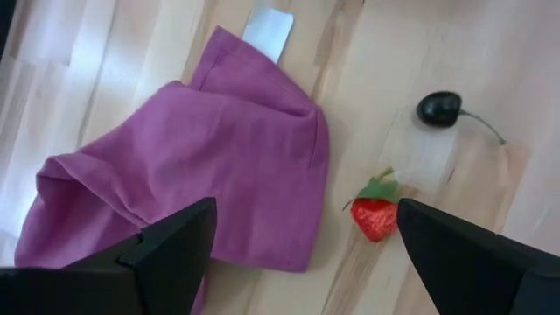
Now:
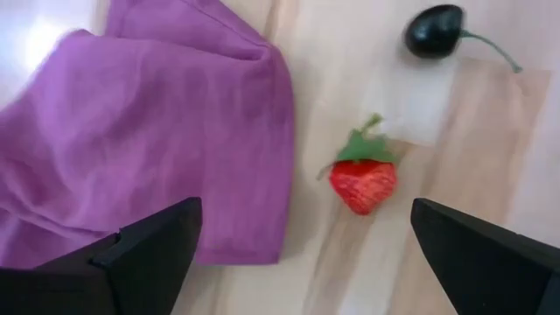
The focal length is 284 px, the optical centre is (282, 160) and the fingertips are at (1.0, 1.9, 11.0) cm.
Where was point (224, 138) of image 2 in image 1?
[273, 172]
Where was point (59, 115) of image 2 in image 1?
[155, 142]
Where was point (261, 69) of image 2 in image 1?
[307, 124]
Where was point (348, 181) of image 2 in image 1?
[365, 214]
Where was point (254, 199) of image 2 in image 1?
[291, 220]
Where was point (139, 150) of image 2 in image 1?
[209, 174]
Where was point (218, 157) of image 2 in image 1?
[266, 185]
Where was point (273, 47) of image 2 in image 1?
[317, 108]
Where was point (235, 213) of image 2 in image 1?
[275, 229]
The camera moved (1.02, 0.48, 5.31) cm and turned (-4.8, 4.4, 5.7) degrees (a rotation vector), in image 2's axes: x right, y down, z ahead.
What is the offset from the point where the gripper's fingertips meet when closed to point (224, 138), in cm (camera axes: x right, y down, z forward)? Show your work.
In image 1: (273, 172)
Lens distortion: small
Corrected for the turn = (273, 172) rotated by (4.8, -4.4, -5.7) degrees = (251, 150)
Parallax in x = 251 − 224 = 27 px
Pixels from centre = 251 − 282 = -31 px
Depth = (focal length × move right − pixels from centre × move ahead) / parallax = (284 × 1.02 − (-31) × 5.31) / 27 = (289.68 − (-164.61)) / 27 = 454.29 / 27 = 16.8 cm
Right of the camera = (x − centre x) × depth / focal length = (224 − 282) × 16.8 / 284 = -3.4 cm
Down from the camera = (y − centre y) × depth / focal length = (138 − 160) × 16.8 / 284 = -1.3 cm
Offset = (right, down, depth) − fingertips = (-3.4, -1.3, 16.8) − (1.0, 1.9, 11.0) = (-4.4, -3.2, 5.8) cm
Between the fingers? no
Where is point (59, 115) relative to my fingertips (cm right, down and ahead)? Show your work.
In image 1: (155, 142)
Lens distortion: small
Corrected for the turn = (155, 142) rotated by (4.8, -4.4, -5.7) degrees = (124, 131)
Parallax in x = 124 − 59 = 65 px
Pixels from centre = 124 − 282 = -158 px
Depth = (focal length × move right − pixels from centre × move ahead) / parallax = (284 × 1.02 − (-158) × 5.31) / 65 = (289.68 − (-838.98)) / 65 = 1128.66 / 65 = 17.4 cm
Right of the camera = (x − centre x) × depth / focal length = (59 − 282) × 17.4 / 284 = -13.7 cm
Down from the camera = (y − centre y) × depth / focal length = (115 − 160) × 17.4 / 284 = -2.8 cm
Offset = (right, down, depth) − fingertips = (-13.7, -2.8, 17.4) − (1.0, 1.9, 11.0) = (-14.7, -4.7, 6.4) cm
Between the fingers? no
